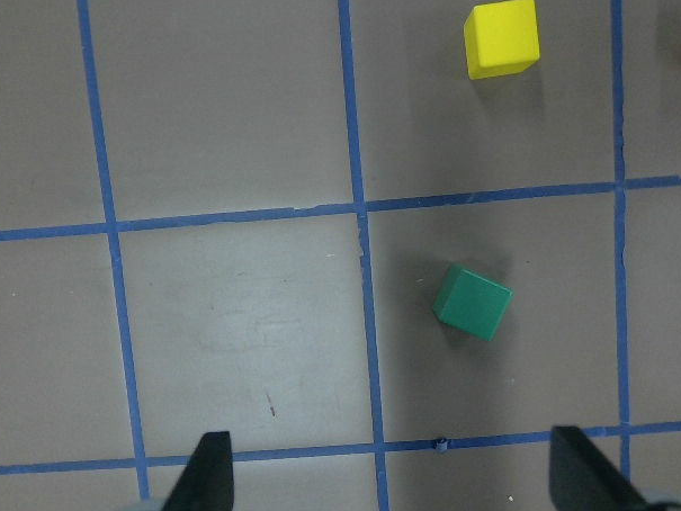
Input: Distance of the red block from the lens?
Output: red block not visible
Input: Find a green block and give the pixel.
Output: [473, 302]
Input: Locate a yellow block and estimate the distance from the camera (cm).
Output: [502, 38], 42.3 cm
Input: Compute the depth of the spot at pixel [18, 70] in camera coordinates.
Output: 48.9 cm
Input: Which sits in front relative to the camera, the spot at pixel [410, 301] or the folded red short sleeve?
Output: no folded red short sleeve in view
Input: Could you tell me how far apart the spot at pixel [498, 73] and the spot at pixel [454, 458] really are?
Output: 36.7 cm
